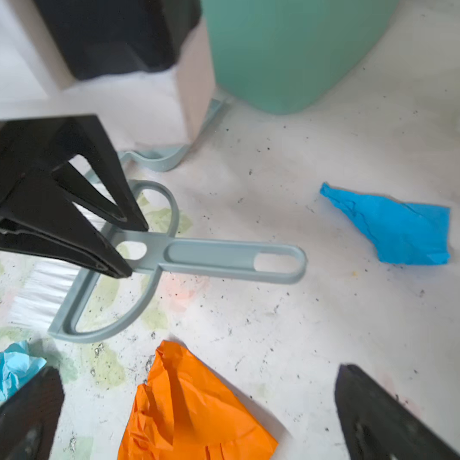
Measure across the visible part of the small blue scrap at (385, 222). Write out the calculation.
True span: about 4.7 cm
Edge pixels: (378, 257), (390, 198)
Apparent span = sqrt((390 - 378)^2 + (257 - 198)^2) = 60 px
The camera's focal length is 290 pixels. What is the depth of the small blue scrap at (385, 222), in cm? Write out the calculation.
Distance = focal length * true span / apparent span = 290 * 4.7 / 60 = 22.7 cm
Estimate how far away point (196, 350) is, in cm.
24.4
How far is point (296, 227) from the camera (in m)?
0.26
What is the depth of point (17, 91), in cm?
7.9
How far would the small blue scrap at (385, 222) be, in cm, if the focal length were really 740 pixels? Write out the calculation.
Distance = focal length * true span / apparent span = 740 * 4.7 / 60 = 58.0 cm
